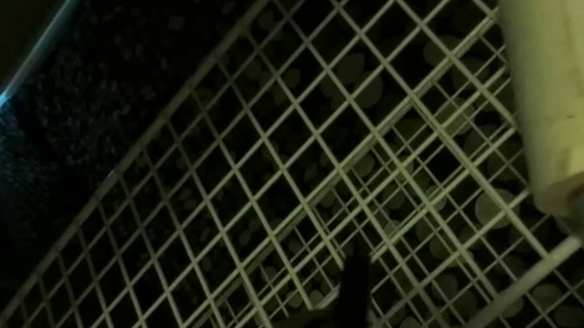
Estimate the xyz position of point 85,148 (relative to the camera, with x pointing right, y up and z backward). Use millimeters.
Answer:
(-318, 21, -1001)

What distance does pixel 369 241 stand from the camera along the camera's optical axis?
586 mm

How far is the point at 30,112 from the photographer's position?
1.144m

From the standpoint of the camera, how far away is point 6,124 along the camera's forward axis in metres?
1.178

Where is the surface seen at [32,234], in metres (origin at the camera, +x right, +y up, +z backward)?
(-0.399, -0.113, -1.000)

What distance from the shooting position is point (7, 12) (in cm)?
115.5

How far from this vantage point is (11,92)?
1212mm

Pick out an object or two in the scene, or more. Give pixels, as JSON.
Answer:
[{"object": "top white rack", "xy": [504, 304]}]

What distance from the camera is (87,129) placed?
1.018m

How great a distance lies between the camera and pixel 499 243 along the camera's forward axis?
1.603 ft

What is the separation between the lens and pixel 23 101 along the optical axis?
3.854ft
